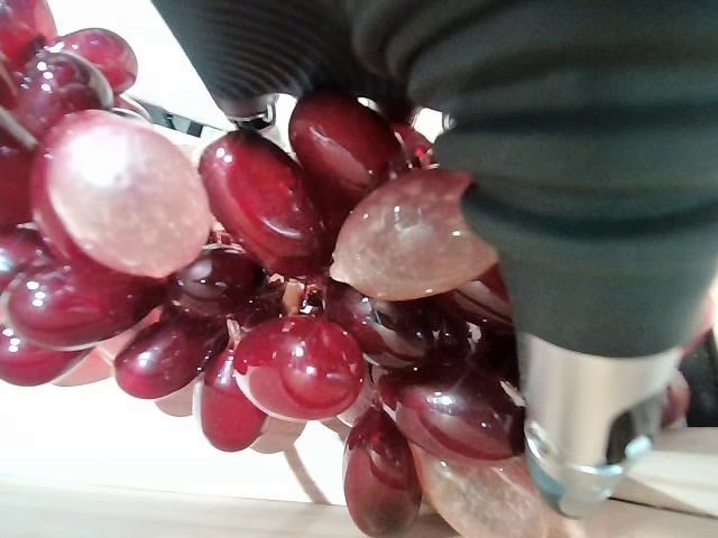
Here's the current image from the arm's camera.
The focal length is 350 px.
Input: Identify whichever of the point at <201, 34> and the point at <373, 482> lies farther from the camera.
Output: The point at <373, 482>
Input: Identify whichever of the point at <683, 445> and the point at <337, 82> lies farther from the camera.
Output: The point at <683, 445>
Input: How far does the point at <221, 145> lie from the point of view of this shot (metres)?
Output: Roughly 0.087m
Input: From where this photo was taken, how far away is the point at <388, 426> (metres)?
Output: Roughly 0.107m
